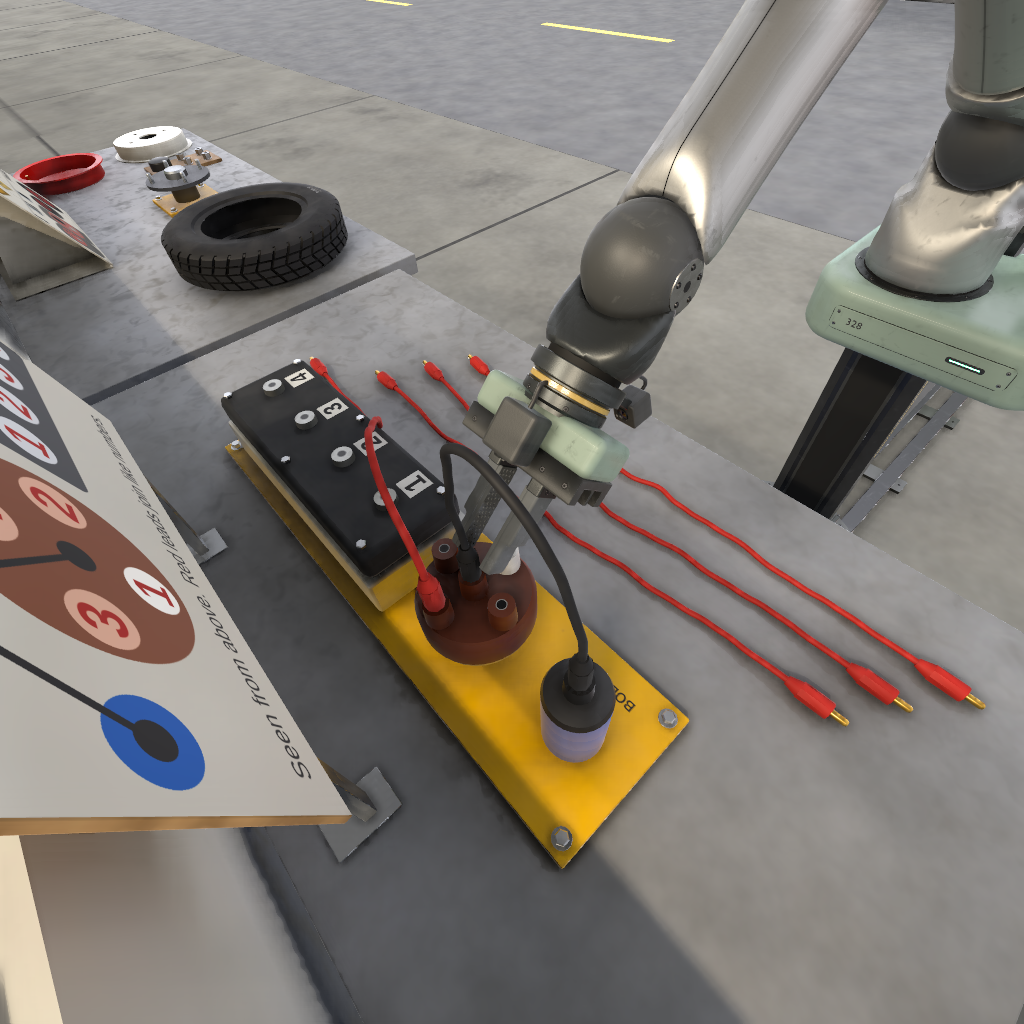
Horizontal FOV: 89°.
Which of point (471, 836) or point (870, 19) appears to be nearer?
point (870, 19)

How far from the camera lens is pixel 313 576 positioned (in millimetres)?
574

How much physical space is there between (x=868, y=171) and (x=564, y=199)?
1894 millimetres

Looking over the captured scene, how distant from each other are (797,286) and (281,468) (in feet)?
8.702

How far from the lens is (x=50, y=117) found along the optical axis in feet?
16.386

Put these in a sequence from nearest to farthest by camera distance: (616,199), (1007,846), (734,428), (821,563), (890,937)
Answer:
(890,937) → (1007,846) → (821,563) → (734,428) → (616,199)

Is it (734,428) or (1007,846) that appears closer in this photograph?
(1007,846)

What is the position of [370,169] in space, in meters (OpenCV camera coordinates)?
(-1.006, -2.435, 3.666)

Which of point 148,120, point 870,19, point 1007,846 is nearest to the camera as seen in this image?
point 870,19

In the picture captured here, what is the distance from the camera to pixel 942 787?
0.417m

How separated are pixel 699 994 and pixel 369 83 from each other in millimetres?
6858

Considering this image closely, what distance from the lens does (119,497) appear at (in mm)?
365

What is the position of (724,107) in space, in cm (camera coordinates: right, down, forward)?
(11.7, -22.3, 28.5)

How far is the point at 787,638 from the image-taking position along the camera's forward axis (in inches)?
19.74

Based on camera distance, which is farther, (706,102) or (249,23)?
(249,23)

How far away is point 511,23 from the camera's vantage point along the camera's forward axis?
672.5 cm

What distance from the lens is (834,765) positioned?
1.413ft

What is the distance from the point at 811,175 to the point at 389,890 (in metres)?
4.164

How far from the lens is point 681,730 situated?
447 mm

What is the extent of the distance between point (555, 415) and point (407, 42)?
8.353 m

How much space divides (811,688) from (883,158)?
4.302 meters

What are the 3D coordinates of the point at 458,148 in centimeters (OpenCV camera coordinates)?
(-39.9, -271.1, 384.5)

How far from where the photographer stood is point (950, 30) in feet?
17.378
